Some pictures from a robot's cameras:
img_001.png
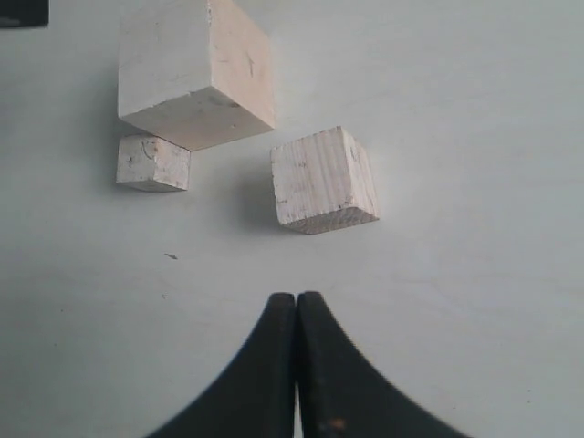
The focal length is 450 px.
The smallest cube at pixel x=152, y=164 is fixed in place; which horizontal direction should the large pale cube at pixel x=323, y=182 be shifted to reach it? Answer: Left
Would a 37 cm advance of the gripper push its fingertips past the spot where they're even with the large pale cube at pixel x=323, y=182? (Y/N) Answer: Y
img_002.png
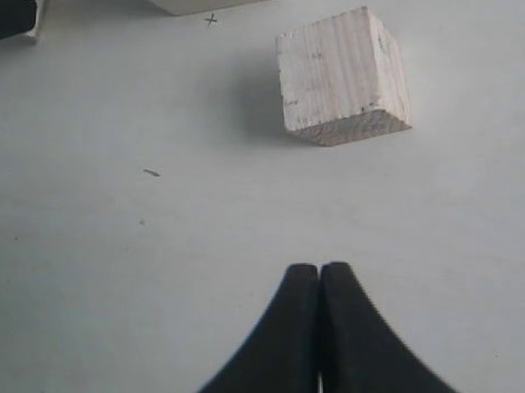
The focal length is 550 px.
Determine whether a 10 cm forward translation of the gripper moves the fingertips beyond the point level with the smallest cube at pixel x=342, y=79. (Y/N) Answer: N
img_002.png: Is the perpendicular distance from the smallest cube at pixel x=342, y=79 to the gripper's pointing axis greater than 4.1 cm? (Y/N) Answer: N
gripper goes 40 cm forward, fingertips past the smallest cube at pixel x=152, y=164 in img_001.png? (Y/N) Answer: Y
